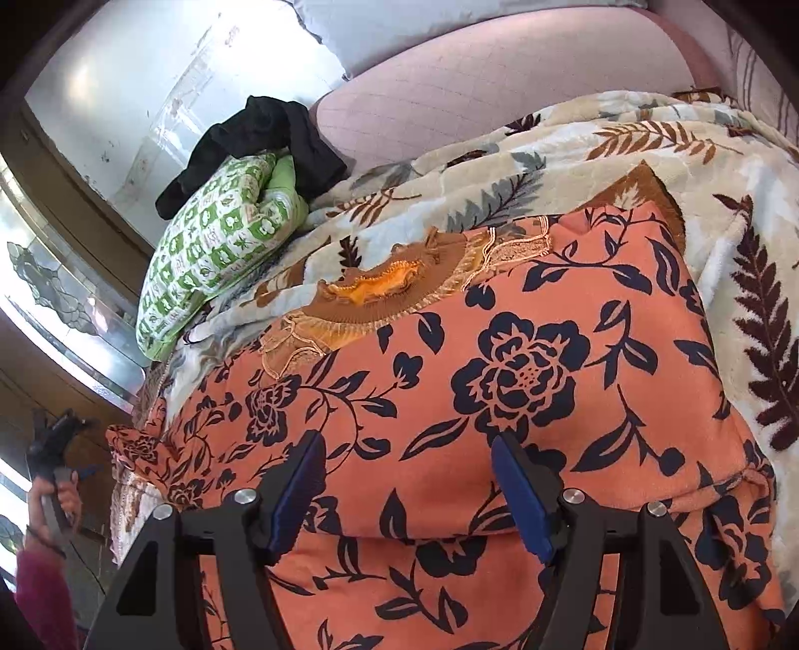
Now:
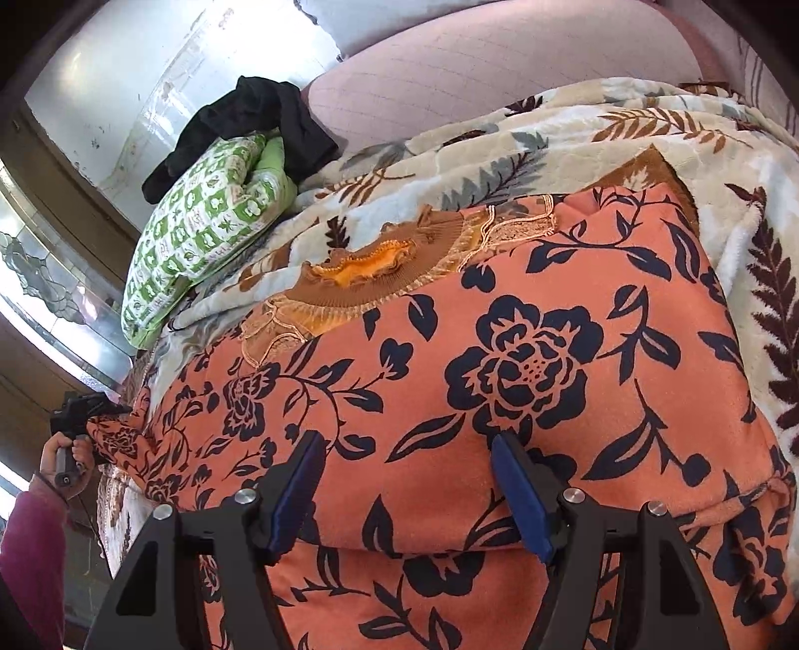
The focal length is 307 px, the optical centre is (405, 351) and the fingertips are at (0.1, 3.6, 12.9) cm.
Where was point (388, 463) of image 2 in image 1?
[401, 461]
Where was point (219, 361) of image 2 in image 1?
[240, 373]
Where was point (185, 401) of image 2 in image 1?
[206, 410]
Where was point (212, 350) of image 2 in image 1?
[232, 362]
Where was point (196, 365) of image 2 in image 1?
[215, 376]
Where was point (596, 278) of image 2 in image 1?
[584, 294]
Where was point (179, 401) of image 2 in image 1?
[200, 410]
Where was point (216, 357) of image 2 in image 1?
[236, 369]
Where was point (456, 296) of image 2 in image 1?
[461, 313]
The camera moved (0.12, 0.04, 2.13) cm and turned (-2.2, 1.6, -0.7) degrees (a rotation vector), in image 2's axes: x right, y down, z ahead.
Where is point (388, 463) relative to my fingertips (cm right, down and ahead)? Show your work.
Match in image 1: (401, 461)
Lens distortion: small
Corrected for the turn = (401, 461) rotated by (2.2, -1.6, 0.7) degrees = (391, 448)
Parallax in y = 448 − 463 = -15 px
Pixels from centre = 448 − 351 = 97 px
Depth = (focal length × move down − pixels from centre × move ahead) ÷ parallax = (307 × 0.04 − 97 × 2.13) ÷ (-15) = (12.28 − 206.61) ÷ (-15) = -194.33 ÷ (-15) = 13.0 cm
Right of the camera ≈ -0.7 cm
Down from the camera ≈ 4.9 cm
From the fingertips = (right, down, depth) − fingertips = (-0.7, 4.9, 13.0) − (0.1, 3.6, 12.9) = (-0.8, 1.3, 0.1) cm
Between the fingers? maybe
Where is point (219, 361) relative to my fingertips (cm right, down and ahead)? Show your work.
Match in image 1: (240, 373)
Lens distortion: too large to triangulate
Depth ≈ 25.4 cm
Right of the camera ≈ -17.6 cm
Down from the camera ≈ 0.9 cm
From the fingertips = (right, down, depth) − fingertips = (-17.6, 0.9, 25.4) − (0.1, 3.6, 12.9) = (-17.7, -2.7, 12.5) cm
Between the fingers? no
